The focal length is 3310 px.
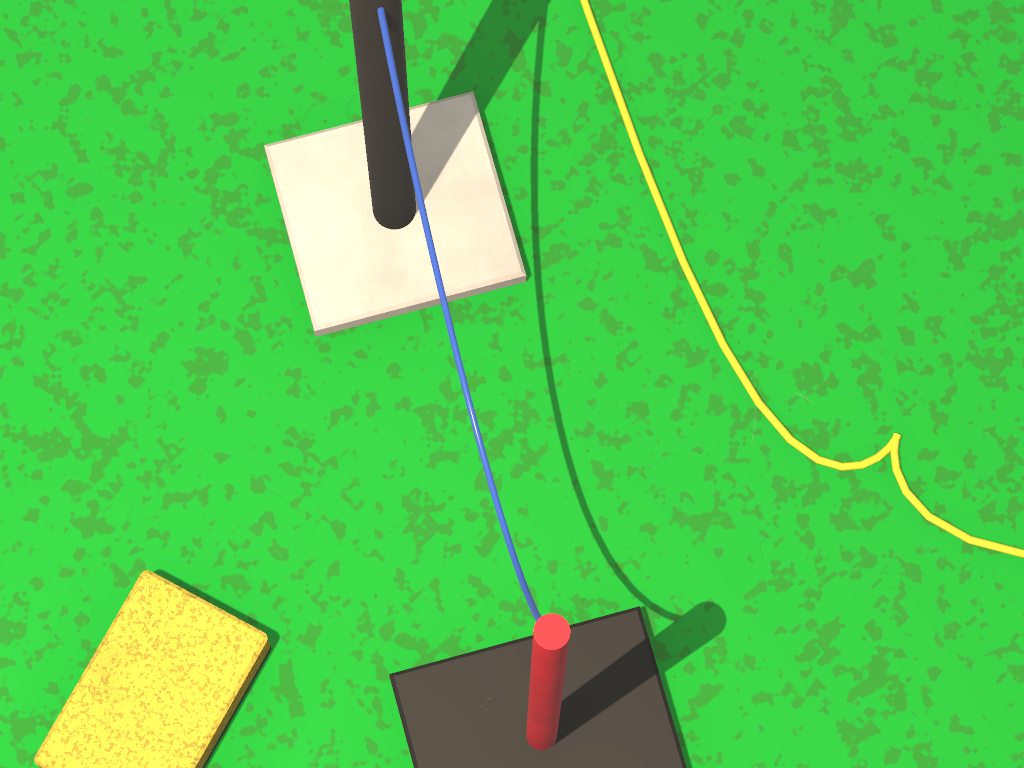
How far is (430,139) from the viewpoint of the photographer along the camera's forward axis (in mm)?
1679

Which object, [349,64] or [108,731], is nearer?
[108,731]

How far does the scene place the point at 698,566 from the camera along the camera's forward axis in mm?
1639

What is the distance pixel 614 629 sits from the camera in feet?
5.30

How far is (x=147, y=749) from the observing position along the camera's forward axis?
158.4cm

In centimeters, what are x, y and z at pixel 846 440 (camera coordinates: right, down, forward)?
(16.7, 2.8, 165.5)

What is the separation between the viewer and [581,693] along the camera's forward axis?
5.272 feet

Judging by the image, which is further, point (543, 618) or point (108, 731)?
point (108, 731)

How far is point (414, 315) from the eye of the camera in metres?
1.67

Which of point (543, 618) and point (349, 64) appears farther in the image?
point (349, 64)

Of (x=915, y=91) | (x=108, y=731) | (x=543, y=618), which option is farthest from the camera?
(x=915, y=91)

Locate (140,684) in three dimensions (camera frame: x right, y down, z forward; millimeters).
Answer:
(-179, 145, 1592)

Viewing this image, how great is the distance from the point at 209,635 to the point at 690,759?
0.794ft

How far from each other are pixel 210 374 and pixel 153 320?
4.1 centimetres

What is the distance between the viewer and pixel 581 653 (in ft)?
5.29

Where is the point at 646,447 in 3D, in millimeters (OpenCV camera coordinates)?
(67, 32, 1654)

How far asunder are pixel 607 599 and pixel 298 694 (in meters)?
0.16

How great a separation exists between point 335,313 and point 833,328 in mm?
251

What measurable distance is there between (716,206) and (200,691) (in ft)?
1.19

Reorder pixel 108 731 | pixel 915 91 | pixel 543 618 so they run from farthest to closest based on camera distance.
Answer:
pixel 915 91 → pixel 108 731 → pixel 543 618

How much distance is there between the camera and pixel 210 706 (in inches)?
62.56

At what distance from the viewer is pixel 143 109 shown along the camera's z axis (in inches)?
66.83

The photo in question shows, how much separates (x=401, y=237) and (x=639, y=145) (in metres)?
0.13
